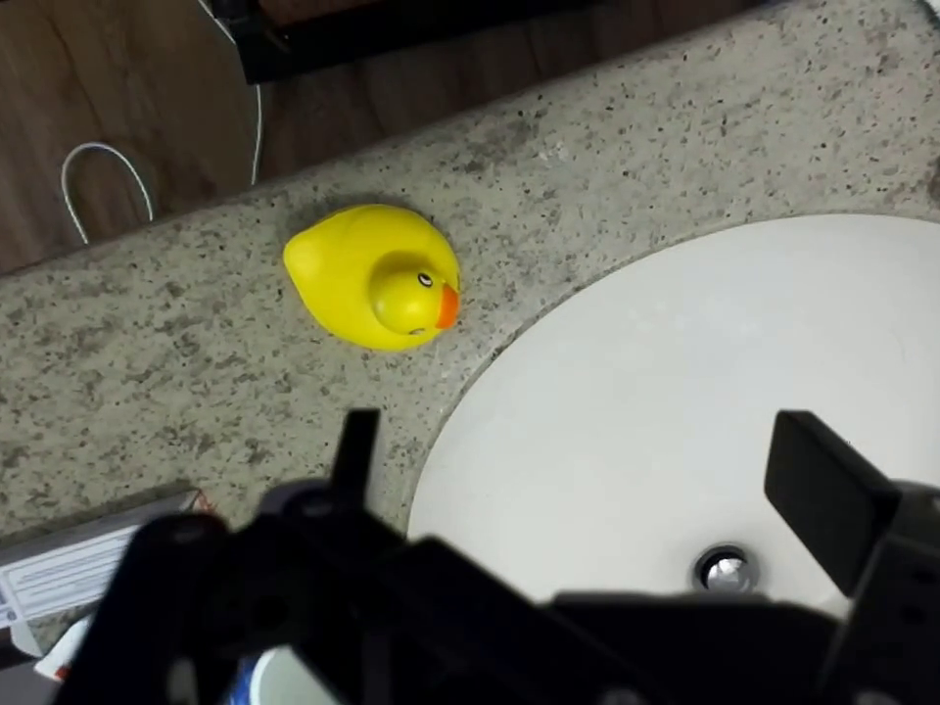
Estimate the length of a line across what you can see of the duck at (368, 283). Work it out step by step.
True span ≈ 7.8 cm
Edges: (311, 314), (448, 242)
Apparent span = √((448 − 311)² + (314 − 242)²) = 155 px
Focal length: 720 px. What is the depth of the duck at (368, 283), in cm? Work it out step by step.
Distance = focal length × true span ÷ apparent span = 720 × 7.8 ÷ 155 = 36.2 cm
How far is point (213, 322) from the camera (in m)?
0.389
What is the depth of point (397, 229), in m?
0.355
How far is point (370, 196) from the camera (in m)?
0.378
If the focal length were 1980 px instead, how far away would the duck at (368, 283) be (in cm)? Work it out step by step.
Distance = focal length × true span ÷ apparent span = 1980 × 7.8 ÷ 155 = 99.6 cm
